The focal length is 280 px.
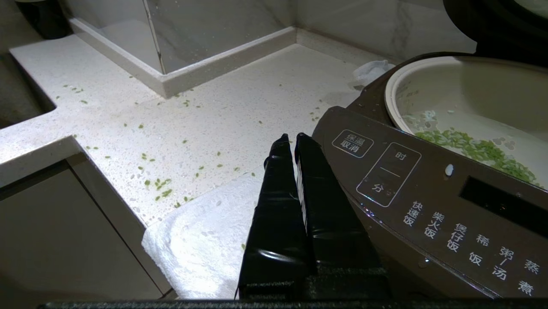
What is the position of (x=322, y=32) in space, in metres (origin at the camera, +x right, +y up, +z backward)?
(0.114, 0.323, -0.727)

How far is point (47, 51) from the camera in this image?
69.8cm

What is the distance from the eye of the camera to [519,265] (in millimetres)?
137

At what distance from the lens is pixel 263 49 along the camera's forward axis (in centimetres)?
69.8

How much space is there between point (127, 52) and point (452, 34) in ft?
2.226

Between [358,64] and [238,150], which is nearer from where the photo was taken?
[238,150]

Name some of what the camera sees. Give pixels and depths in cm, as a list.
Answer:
- pot (471,86): 34.9 cm
- towel (201,240): 33.4 cm

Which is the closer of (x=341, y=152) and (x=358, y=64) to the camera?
(x=341, y=152)

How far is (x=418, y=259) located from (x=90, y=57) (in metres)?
0.815

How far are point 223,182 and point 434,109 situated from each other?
1.008ft

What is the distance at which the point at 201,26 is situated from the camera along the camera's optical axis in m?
0.556

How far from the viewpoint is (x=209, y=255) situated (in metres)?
0.319

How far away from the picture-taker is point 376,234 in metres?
0.155

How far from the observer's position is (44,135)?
18.58 inches

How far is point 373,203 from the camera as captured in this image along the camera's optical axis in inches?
6.37

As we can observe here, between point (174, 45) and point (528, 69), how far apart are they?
1.779ft

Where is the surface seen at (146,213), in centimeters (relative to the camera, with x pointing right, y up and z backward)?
(-17.6, -7.7, -36.7)

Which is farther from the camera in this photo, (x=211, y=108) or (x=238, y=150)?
(x=211, y=108)
